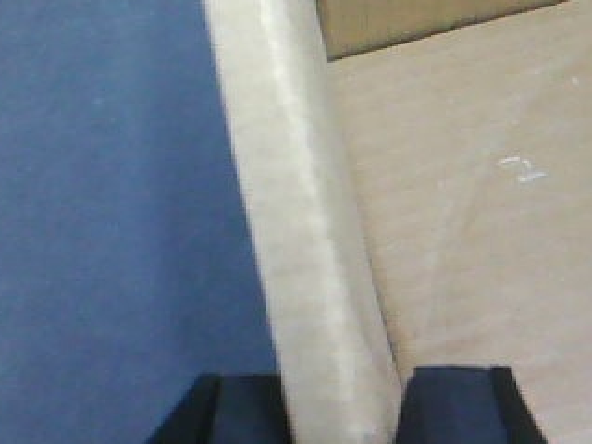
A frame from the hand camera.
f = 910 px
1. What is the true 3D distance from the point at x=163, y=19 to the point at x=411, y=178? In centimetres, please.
Estimated: 29.1 centimetres.
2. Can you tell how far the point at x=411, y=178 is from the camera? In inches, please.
It's about 12.2 inches away.
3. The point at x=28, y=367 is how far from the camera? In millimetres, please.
About 486 millimetres.
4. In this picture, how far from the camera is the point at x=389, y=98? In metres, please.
Its depth is about 0.326 metres.
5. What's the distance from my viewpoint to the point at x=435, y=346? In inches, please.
Somewhere near 11.2 inches.
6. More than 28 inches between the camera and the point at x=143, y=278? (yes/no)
No
